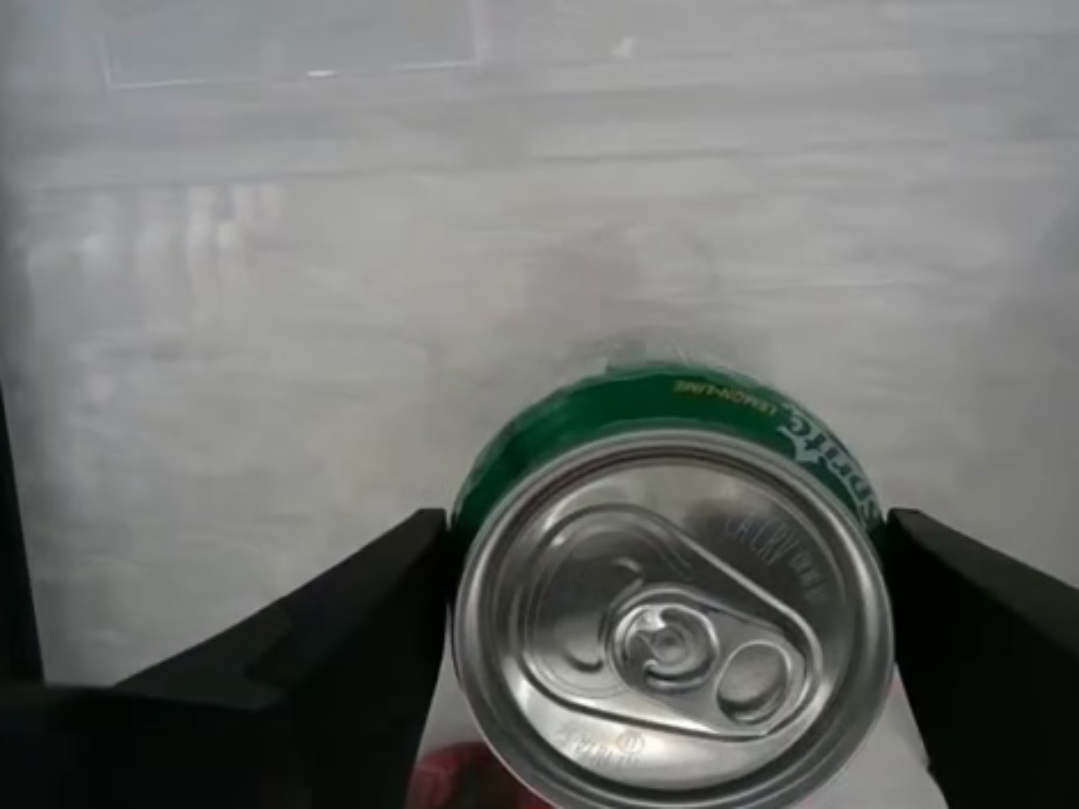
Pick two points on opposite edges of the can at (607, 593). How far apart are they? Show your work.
Physical span ≈ 5.2 cm
Edge pixels: (458, 596), (882, 589)
Span in pixels = sqrt((882 - 458)^2 + (596 - 589)^2) = 424 px
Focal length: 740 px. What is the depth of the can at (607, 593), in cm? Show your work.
Depth = focal length * physical span / span in pixels = 740 * 5.2 / 424 = 9.1 cm
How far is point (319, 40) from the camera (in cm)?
19.7
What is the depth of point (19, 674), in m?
0.218
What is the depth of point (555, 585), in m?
0.095
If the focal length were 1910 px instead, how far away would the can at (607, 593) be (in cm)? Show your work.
Depth = focal length * physical span / span in pixels = 1910 * 5.2 / 424 = 23.4 cm
